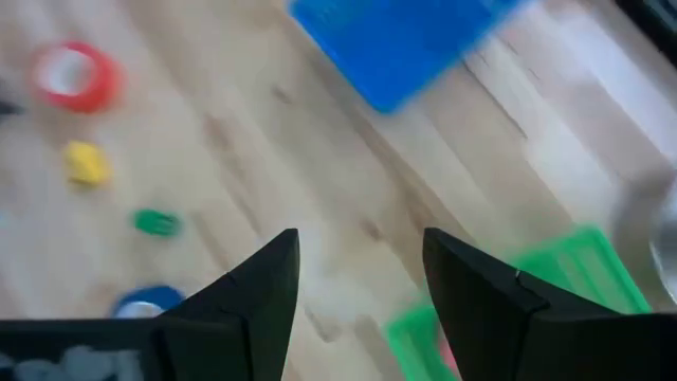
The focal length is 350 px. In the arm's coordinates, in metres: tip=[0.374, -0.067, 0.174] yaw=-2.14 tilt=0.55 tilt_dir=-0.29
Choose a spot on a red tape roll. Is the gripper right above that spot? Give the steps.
Red tape roll: at (76, 78)
Going straight down, the gripper lands at: (386, 247)
Gap right in the picture: about -0.296 m
Gap up in the picture: about 0.161 m
Picture right, in the arm's axes = (cos(yaw), sin(yaw)) = (cos(-2.14), sin(-2.14)) = (-0.539, -0.842)
Picture up, in the arm's axes = (-sin(yaw), cos(yaw)) = (0.842, -0.539)
Move = gap right * picture right + gap up * picture up = -0.296 * (-0.539, -0.842) + 0.161 * (0.842, -0.539) = (0.295, 0.162) m
Goal = tip + move = (0.374, -0.067) + (0.295, 0.162) = (0.669, 0.095) m
Distance to move = sqrt(0.295^2 + 0.162^2) = 0.337 m
Lined up (within 0.02 m)? 0.337 >= 0.02, so no
